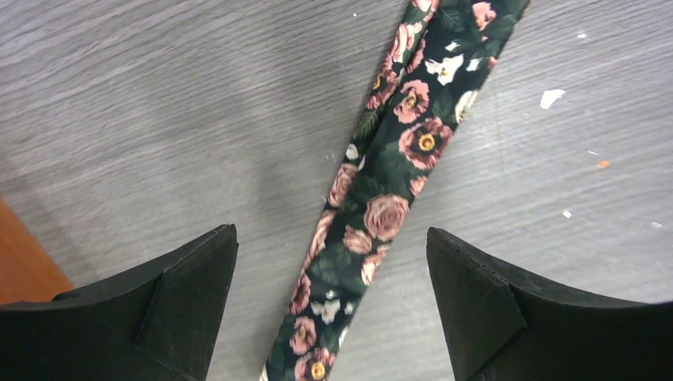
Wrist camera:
How far is point (440, 180) from point (296, 270), in m? Reply in plain English. -> Approximately 0.091 m.
Which is the more faraway one, point (162, 23) or point (440, 180)? Reply in plain English. -> Point (440, 180) is more distant.
which one is more distant point (194, 94) or point (240, 265)
Reply in plain English. -> Point (240, 265) is more distant.
Which is the more faraway one, point (149, 63) or point (296, 270)? Reply in plain English. -> Point (296, 270) is more distant.
I want to know how far point (162, 21) is from the camera. [m] Reply in plain English. -> The depth is 0.144 m.
Find the distance between point (149, 63) and point (162, 23). [m] Reply in plain English. -> About 0.018 m apart.
